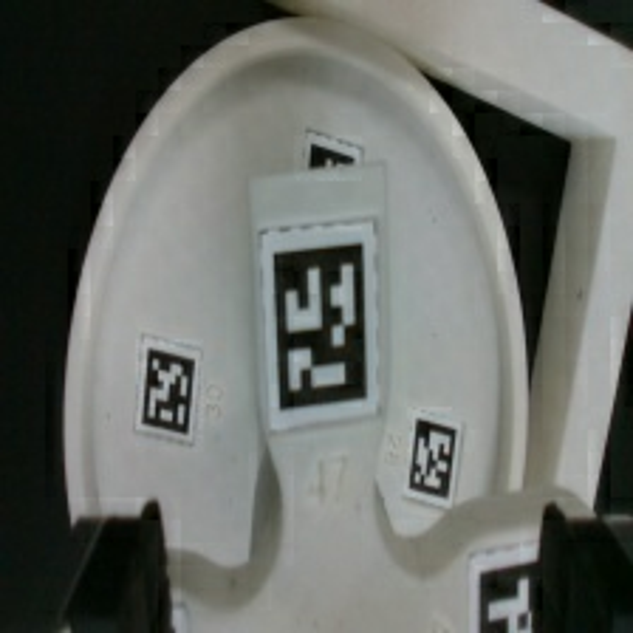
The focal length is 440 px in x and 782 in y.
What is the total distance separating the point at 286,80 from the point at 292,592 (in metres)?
0.125

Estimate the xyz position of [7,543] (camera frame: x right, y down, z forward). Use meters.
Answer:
(-0.142, 0.059, 0.202)

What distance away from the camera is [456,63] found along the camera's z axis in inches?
6.93

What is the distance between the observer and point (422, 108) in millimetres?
183

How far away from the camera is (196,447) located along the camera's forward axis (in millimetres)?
199

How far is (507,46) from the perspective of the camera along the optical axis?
17.3 cm

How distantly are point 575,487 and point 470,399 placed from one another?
0.154 feet

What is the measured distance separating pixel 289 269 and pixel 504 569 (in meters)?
0.064

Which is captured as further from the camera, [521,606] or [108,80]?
[108,80]

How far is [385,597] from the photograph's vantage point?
0.333 ft

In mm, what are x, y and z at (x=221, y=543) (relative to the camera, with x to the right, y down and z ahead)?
(-45, 60, 205)

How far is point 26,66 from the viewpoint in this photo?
0.185 meters

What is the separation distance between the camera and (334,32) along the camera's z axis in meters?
0.176

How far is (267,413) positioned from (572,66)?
0.153m

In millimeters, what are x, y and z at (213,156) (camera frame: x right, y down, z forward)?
(-45, -36, 188)

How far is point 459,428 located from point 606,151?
9.0 cm

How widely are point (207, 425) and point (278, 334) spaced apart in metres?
0.115

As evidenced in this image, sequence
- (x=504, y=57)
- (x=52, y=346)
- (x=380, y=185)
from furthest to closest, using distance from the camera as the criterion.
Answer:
(x=52, y=346) > (x=504, y=57) > (x=380, y=185)

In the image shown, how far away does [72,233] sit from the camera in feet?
0.629

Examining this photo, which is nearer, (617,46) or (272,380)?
(272,380)

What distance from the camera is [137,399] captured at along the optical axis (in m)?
0.194

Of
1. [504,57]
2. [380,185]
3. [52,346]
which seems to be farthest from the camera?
[52,346]

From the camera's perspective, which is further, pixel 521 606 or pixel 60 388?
pixel 60 388
